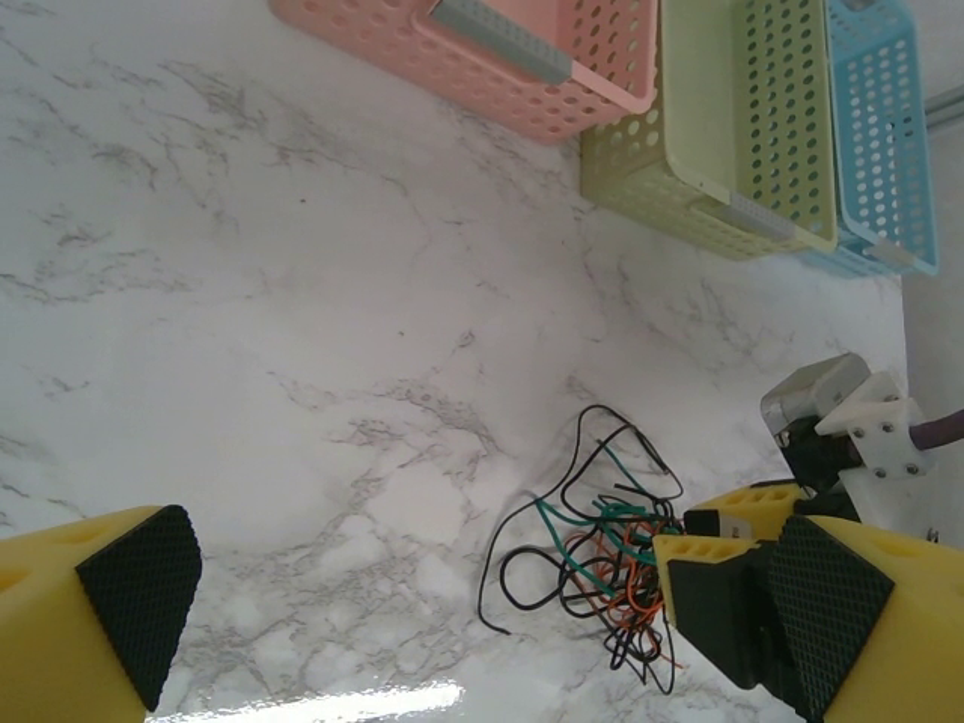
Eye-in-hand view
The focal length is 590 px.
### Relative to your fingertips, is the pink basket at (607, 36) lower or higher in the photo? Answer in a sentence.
The pink basket at (607, 36) is higher in the photo.

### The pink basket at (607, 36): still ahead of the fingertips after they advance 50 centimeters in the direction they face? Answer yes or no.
No.

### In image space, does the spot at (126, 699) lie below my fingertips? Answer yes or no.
Yes.

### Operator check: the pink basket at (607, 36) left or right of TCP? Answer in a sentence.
Aligning the TCP with the pink basket at (607, 36) requires a shift to the right.

